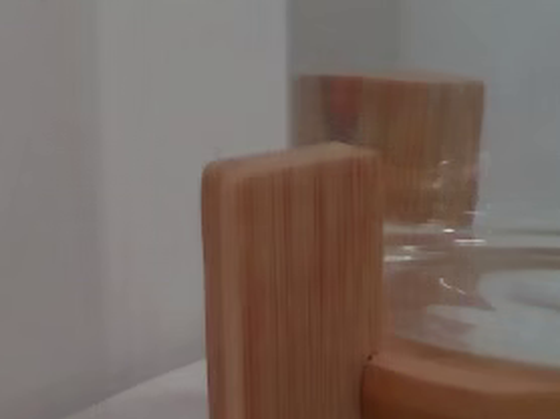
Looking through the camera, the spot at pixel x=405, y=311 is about 10 inches away.
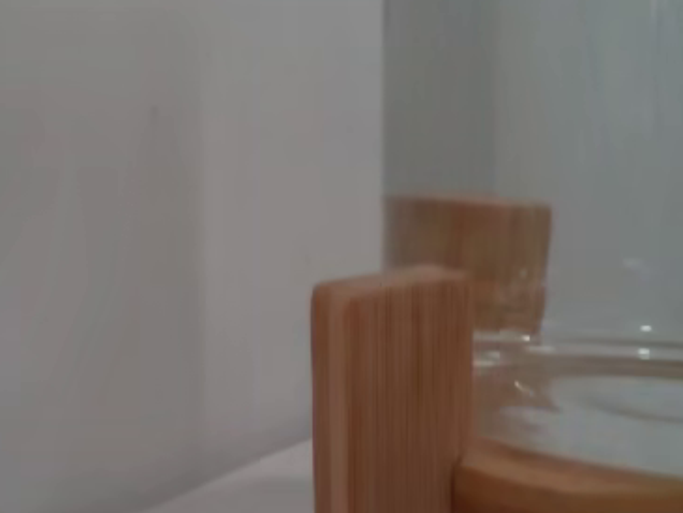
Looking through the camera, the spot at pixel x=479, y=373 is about 10 inches away.
